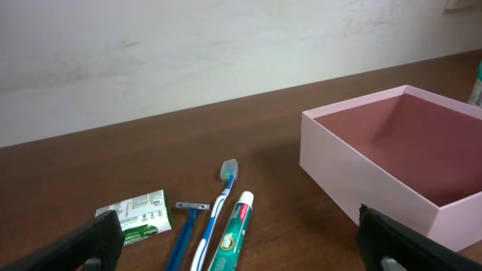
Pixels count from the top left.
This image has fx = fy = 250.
With y measured upward from the image's bottom edge, is the y of the blue toothbrush at (230, 165) less than the y of the green toothpaste tube at (224, 260)? -> No
If the items were listed from top to bottom as they appear in the image, would the blue toothbrush at (230, 165) come after the green toothpaste tube at (224, 260)? -> No
Would an on-camera flash light the green toothpaste tube at (224, 260) less strongly than the blue toothbrush at (230, 165)? -> No
